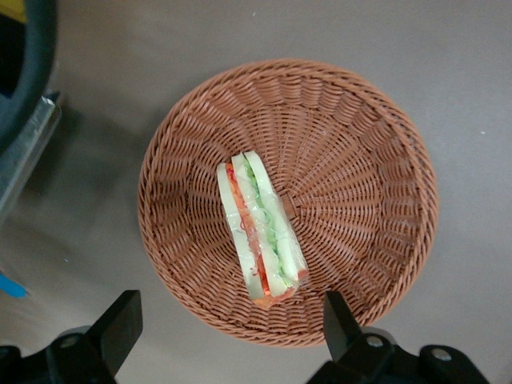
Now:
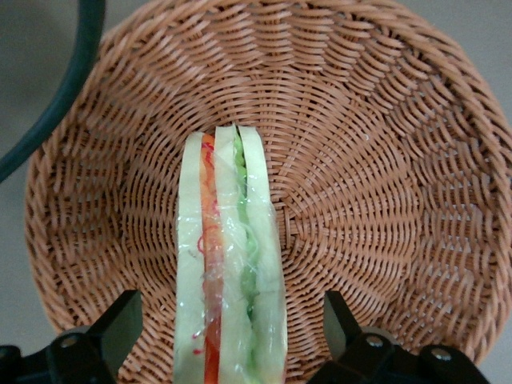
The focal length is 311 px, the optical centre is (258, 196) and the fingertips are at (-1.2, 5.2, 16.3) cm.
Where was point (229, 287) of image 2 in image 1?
[261, 241]
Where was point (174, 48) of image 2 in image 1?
[211, 107]
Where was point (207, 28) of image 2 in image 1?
[229, 95]
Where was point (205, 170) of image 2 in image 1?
[232, 185]
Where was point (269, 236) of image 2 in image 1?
[276, 211]
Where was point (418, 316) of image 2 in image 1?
[378, 264]
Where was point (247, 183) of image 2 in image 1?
[258, 185]
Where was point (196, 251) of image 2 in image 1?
[240, 229]
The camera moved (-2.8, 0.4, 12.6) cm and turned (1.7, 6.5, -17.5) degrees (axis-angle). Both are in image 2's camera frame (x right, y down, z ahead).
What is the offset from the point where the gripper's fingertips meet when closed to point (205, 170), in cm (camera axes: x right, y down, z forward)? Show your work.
Match in image 1: (232, 185)
Lens distortion: small, but the parallax is too slight for a reliable depth
Estimated depth: about 17.0 cm
Right of the camera = (x - centre x) * depth / focal length = (205 - 258) * 17.0 / 311 = -2.9 cm
Down from the camera = (y - centre y) * depth / focal length = (170 - 196) * 17.0 / 311 = -1.4 cm
From the fingertips = (right, down, depth) - fingertips = (-2.9, -1.4, 17.0) - (-1.2, 5.2, 16.3) = (-1.7, -6.6, 0.7) cm
Between the fingers? no
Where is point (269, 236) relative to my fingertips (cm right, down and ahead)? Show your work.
Match in image 1: (276, 211)
Lens distortion: small
With the camera's turn undone = (276, 211) rotated by (-1.7, -6.5, 17.5) degrees = (234, 220)
Disparity in x = 234 - 269 = -35 px
Pixels from centre = 234 - 258 = -24 px
Depth = (focal length * move right - pixels from centre * move ahead) / disparity = (311 * (-2.8) - (-24) * 12.6) / (-35) = (-870.8 - (-302.4)) / (-35) = -568.4 / (-35) = 16.2 cm
Right of the camera = (x - centre x) * depth / focal length = (269 - 258) * 16.2 / 311 = 0.6 cm
Down from the camera = (y - centre y) * depth / focal length = (236 - 196) * 16.2 / 311 = 2.1 cm
From the fingertips = (right, down, depth) - fingertips = (0.6, 2.1, 16.2) - (-1.2, 5.2, 16.3) = (1.8, -3.1, -0.1) cm
Between the fingers? no
